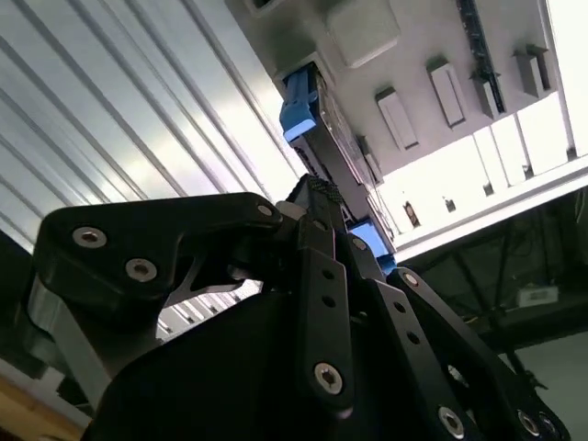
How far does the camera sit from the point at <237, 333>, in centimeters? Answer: That's 7.4 centimeters.
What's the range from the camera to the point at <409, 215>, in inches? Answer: About 15.6 inches.
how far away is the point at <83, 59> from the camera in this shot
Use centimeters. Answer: Approximately 31.8 centimeters.
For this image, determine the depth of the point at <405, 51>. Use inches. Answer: I'd estimate 11.7 inches.
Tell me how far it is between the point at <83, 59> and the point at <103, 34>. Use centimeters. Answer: About 3.1 centimeters apart.
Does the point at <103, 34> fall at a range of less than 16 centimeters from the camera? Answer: No
